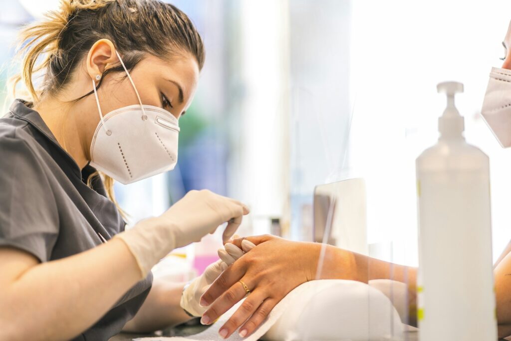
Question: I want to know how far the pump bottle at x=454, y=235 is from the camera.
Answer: 72.5cm

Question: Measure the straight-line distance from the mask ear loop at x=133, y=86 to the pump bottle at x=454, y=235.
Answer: 56.6cm

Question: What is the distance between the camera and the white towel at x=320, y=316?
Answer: 86.7cm

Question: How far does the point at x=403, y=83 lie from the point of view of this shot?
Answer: 87.9cm

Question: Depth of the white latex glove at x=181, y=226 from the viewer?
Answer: 88.9cm

